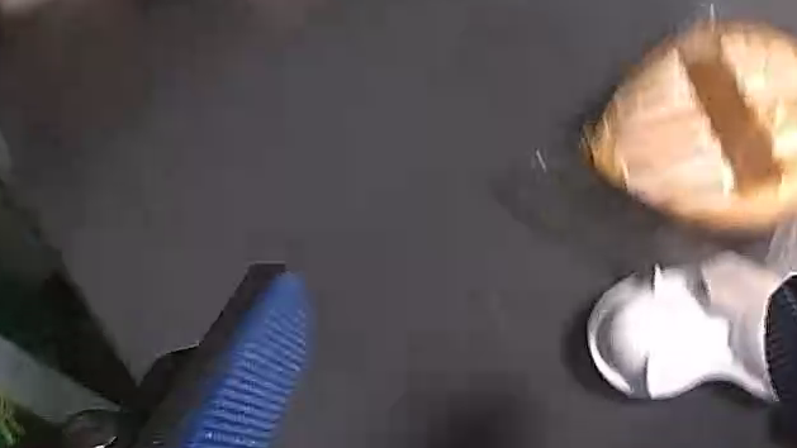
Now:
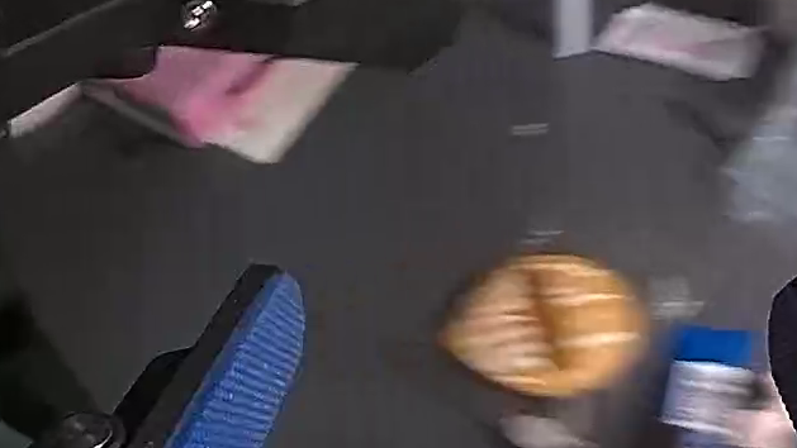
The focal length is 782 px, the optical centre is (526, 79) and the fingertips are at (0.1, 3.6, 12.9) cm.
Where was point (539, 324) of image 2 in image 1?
[711, 127]
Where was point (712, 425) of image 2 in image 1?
out of view
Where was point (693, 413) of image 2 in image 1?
out of view
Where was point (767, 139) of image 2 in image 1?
out of view
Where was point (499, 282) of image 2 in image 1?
[654, 76]
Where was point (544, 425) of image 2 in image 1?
[726, 266]
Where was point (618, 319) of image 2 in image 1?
out of view
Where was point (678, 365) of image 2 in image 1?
out of view
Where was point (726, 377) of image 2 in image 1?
out of view
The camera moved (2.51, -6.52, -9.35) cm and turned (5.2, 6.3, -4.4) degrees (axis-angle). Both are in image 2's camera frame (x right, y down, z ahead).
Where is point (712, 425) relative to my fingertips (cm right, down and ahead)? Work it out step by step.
In image 1: out of view, so can't triangulate
Depth by eye ≈ 27.5 cm
Right of the camera ≈ 7.2 cm
Down from the camera ≈ 13.4 cm
From the fingertips = (right, down, depth) − fingertips = (7.2, 13.4, 27.5) − (0.1, 3.6, 12.9) = (7.1, 9.8, 14.6) cm
Between the fingers? no
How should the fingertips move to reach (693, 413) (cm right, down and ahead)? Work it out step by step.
In image 1: out of view, so can't triangulate
Depth by eye ≈ 27.7 cm
Right of the camera ≈ 6.4 cm
Down from the camera ≈ 12.9 cm
From the fingertips = (right, down, depth) − fingertips = (6.4, 12.9, 27.7) − (0.1, 3.6, 12.9) = (6.3, 9.3, 14.8) cm
Between the fingers? no
